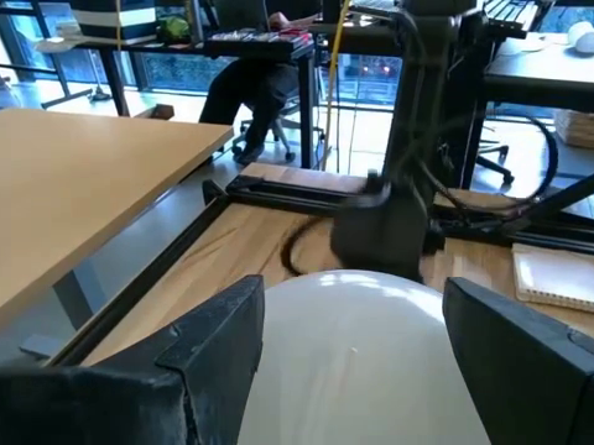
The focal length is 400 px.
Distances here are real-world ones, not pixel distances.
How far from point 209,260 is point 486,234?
1.460 ft

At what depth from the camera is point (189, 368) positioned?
6.2 centimetres

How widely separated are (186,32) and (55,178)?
1.367m

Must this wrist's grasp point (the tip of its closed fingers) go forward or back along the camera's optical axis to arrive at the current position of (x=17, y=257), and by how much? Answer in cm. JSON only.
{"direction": "forward", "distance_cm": 43.8}

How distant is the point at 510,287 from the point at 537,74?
48.9 cm

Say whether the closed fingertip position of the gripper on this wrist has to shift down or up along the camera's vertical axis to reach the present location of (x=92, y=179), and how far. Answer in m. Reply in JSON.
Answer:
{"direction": "up", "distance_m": 0.097}

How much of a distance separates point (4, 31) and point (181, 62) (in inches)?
52.34

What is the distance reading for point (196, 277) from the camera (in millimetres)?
590

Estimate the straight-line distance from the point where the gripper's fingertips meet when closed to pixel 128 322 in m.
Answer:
0.486

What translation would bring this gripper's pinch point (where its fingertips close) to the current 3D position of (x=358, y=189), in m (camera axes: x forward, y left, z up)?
(0.663, -0.105, 0.083)

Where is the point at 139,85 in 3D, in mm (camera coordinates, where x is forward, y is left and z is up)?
(3239, 1259, 1094)

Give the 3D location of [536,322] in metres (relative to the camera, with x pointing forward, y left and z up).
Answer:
(0.073, -0.045, -0.019)

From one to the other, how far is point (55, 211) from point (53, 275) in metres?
0.154

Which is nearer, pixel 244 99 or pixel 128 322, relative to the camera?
pixel 128 322

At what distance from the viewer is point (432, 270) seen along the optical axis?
593mm

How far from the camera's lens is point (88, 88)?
313.2 cm

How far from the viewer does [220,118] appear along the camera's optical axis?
6.990ft

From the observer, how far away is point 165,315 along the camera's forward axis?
1.743 feet

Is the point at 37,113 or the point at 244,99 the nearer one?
the point at 37,113

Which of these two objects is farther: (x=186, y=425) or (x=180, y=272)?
(x=180, y=272)

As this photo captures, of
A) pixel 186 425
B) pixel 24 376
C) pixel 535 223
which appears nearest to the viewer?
pixel 24 376

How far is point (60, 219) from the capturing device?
0.623m

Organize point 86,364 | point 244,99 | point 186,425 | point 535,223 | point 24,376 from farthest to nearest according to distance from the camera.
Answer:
1. point 244,99
2. point 535,223
3. point 86,364
4. point 186,425
5. point 24,376

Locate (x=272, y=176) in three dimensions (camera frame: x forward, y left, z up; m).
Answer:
(0.822, 0.048, 0.095)

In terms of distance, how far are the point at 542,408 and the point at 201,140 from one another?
0.873 metres

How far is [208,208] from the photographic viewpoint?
724 mm

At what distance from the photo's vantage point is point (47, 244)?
57.1 cm
